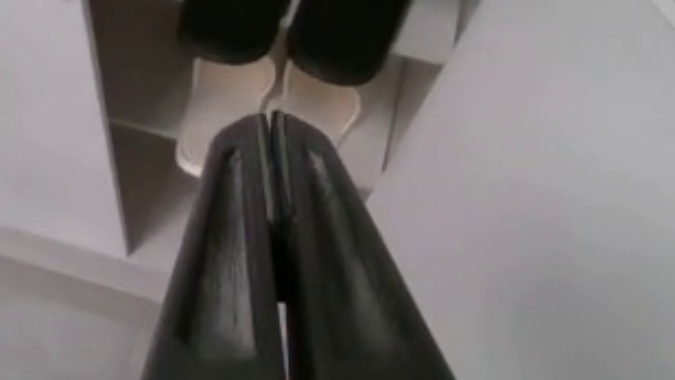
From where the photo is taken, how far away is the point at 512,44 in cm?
46.9

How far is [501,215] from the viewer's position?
1.752ft

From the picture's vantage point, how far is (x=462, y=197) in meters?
0.583

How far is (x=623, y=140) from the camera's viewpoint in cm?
39.8

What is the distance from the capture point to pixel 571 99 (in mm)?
430

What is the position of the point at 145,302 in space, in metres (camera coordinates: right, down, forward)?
(-0.307, 0.179, 1.102)

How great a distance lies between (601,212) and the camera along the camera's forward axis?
17.13 inches

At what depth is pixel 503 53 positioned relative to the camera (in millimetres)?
483

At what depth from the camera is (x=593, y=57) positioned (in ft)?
1.314

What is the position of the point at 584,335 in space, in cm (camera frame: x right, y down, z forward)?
(15.1, 9.1, 47.9)

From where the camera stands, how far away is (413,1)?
582mm

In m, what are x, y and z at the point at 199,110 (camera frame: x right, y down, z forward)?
(-0.153, -0.087, 0.767)
